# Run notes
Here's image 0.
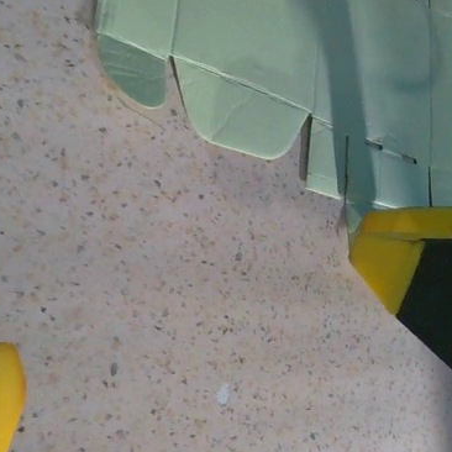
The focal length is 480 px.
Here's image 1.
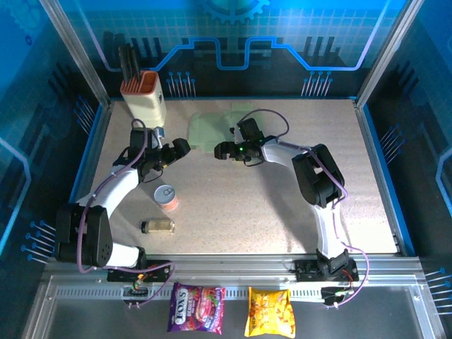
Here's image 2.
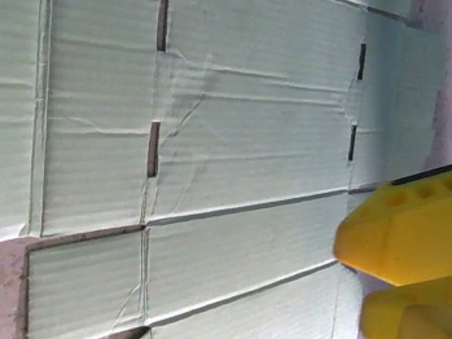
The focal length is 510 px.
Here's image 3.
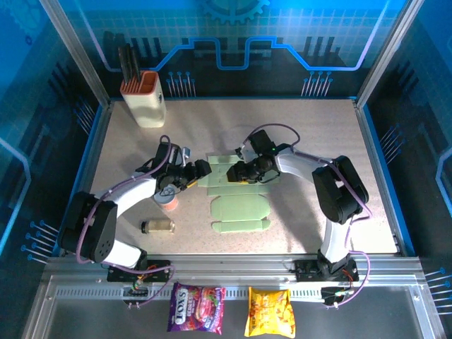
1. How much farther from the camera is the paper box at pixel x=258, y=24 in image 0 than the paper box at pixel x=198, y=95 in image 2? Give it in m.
0.089 m
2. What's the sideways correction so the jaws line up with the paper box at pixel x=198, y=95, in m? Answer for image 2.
0.002 m right
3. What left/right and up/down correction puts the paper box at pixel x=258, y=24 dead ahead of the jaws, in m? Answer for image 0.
0.002 m right and 0.034 m up
